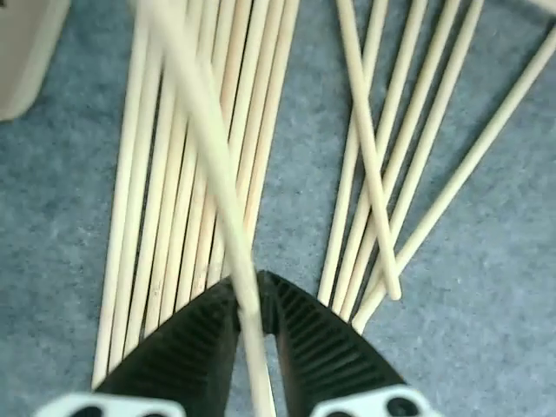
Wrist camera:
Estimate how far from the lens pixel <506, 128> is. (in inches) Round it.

About 7 in.

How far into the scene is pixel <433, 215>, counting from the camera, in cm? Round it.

Approximately 18 cm.

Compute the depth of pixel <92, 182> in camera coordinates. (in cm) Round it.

Approximately 16 cm.

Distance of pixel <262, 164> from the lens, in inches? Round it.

Around 6 in.

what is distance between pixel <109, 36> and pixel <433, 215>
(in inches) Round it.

About 6 in.

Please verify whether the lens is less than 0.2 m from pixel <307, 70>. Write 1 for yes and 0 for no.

1

